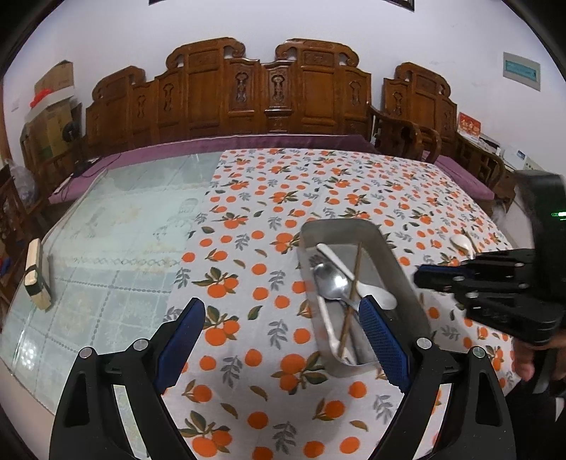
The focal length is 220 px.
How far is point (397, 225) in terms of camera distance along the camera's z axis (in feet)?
1.319

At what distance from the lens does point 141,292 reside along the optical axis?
27.6 centimetres

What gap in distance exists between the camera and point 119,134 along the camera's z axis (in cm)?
109.6

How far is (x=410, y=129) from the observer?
751 mm

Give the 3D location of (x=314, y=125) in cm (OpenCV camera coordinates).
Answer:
(19.4, -70.9, 119.5)

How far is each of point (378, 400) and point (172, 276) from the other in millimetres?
326

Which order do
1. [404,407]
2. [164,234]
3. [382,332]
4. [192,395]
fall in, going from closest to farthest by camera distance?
[404,407] → [382,332] → [192,395] → [164,234]

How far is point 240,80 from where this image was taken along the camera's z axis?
103.8cm

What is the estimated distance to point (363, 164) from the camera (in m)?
0.621

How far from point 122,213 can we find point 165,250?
22.3cm

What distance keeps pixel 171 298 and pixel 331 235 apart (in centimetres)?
25.7

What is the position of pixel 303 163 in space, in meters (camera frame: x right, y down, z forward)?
(0.059, -0.222, 0.596)

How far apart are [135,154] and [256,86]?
85.8 cm

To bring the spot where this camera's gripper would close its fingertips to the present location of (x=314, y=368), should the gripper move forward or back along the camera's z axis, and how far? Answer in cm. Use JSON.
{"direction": "forward", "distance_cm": 8.1}

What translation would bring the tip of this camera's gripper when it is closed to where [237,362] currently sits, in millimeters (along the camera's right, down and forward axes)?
(-50, 102, 84)

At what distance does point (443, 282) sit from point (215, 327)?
0.251 meters

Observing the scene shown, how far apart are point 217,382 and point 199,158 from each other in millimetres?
632

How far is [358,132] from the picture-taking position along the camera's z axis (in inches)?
47.97

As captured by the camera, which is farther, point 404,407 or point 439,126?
point 439,126

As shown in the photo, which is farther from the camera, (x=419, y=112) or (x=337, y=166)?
(x=419, y=112)

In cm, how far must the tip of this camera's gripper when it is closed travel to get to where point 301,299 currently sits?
15.7

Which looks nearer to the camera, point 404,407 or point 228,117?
point 404,407

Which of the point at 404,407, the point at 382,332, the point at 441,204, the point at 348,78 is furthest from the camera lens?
the point at 348,78

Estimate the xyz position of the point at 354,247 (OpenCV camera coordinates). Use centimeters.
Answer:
(11.9, 1.1, 34.8)

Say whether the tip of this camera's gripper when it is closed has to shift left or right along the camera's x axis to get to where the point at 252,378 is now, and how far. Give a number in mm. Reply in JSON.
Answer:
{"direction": "left", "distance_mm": 32}

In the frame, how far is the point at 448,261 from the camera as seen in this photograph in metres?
0.329

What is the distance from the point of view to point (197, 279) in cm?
29.7
